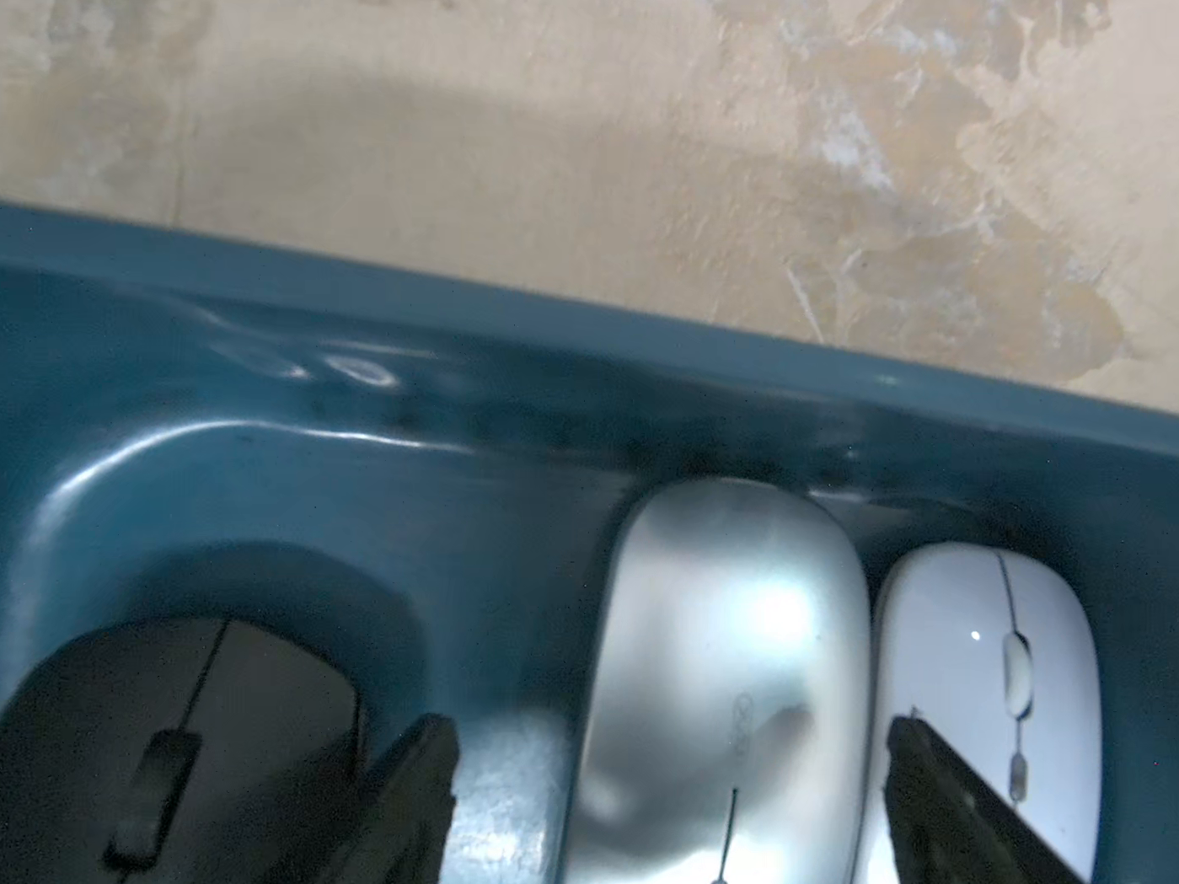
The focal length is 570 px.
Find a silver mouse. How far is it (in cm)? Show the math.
Location: (723, 747)
Edges: (589, 703), (868, 741)
Apparent span = √((868 − 589)² + (741 − 703)²) = 282 px
True span ≈ 5.5 cm
Depth = focal length × true span ÷ apparent span = 570 × 5.5 ÷ 282 = 11.1 cm
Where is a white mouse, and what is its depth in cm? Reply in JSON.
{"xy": [988, 656], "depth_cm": 11.9}
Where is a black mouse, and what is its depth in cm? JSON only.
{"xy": [173, 754], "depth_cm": 8.8}
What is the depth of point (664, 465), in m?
0.125
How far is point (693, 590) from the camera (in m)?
0.106
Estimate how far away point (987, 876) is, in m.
0.068
